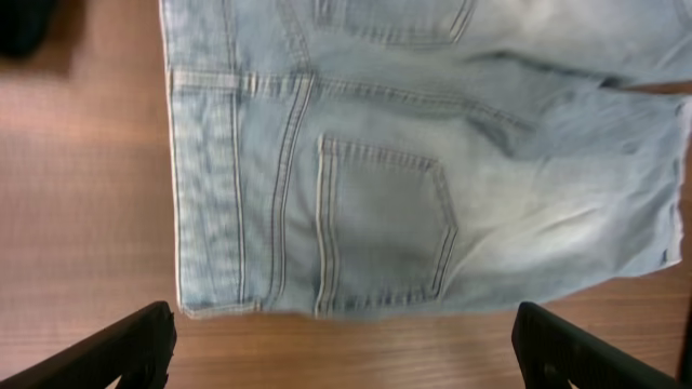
The back pocket at pixel (385, 220): more than 15 centimetres from the lens or not?
yep
How far is the waistband at pixel (205, 195) from where the picture was taken, in cm?
Maybe 24.3 centimetres.
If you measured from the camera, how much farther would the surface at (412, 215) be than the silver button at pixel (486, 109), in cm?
I can't see the silver button here.
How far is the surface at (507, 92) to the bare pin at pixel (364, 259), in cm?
I can't see the bare pin here.
